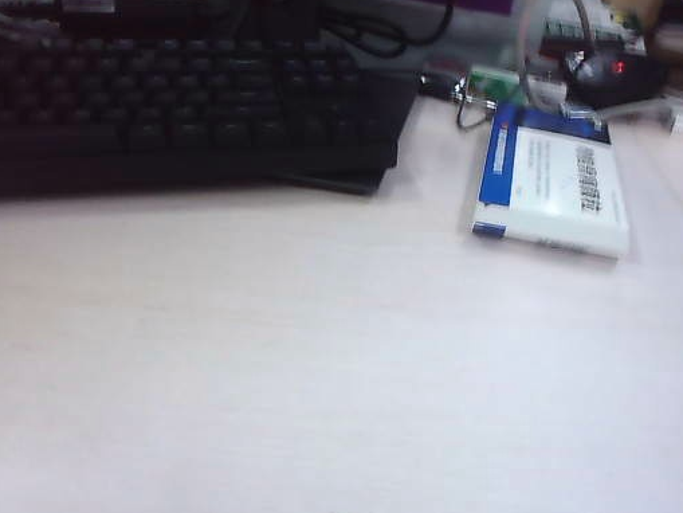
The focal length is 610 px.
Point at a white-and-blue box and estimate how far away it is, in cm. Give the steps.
Location: (552, 185)
Edges: (484, 167), (621, 191)
Size in pixels = √((621 − 484)² + (191 − 167)²) = 139 px
True size ≈ 9.6 cm
Distance from the camera = focal length × true size / size in pixels = 610 × 9.6 / 139 = 42.1 cm
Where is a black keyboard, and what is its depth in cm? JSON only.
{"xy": [175, 113], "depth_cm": 36.6}
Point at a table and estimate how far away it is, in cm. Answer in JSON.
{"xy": [376, 408], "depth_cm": 26.9}
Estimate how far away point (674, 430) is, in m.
0.283
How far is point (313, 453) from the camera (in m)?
0.246
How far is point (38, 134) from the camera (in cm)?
33.2
